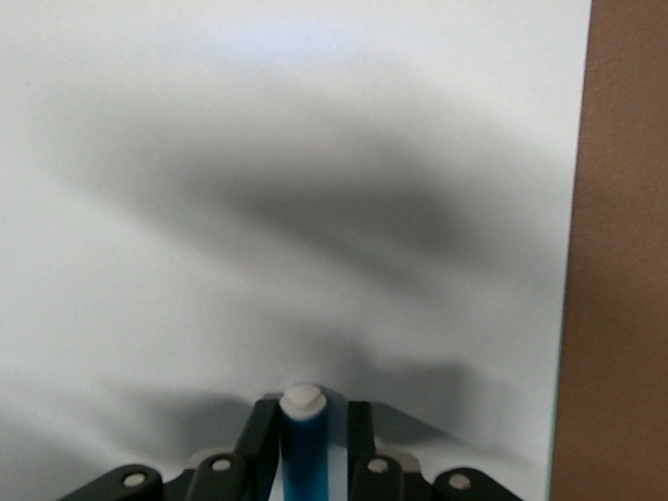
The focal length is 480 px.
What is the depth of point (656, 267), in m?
0.148
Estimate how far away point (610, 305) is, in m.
0.152
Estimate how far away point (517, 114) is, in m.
0.138
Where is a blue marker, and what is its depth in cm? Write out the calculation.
Position in the image: (304, 428)
Edge pixels: (283, 469), (326, 468)
Size in pixels = sqrt((326 - 283)^2 + (469 - 468)^2) = 43 px
Real size ≈ 1.4 cm
Distance = focal length * real size / size in pixels = 480 * 1.4 / 43 = 15.6 cm
